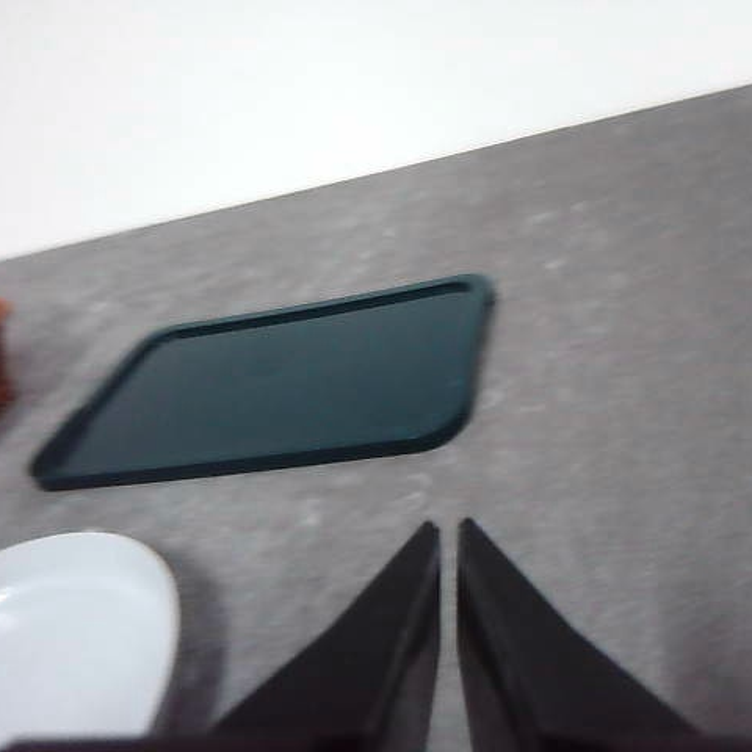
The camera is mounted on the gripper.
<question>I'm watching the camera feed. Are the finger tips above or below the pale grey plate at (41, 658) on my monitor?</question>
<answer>above</answer>
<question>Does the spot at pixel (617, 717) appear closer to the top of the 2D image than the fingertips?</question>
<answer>no</answer>
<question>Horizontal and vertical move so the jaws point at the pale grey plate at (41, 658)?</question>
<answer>left 16.5 centimeters, down 14.1 centimeters</answer>
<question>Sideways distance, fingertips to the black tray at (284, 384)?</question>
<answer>left 9.6 centimeters</answer>
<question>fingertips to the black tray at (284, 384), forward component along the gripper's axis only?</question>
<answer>28.4 centimeters</answer>
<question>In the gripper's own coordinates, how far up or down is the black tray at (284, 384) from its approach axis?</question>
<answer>down 8.5 centimeters</answer>
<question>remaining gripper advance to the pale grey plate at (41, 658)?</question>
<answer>12.4 centimeters</answer>
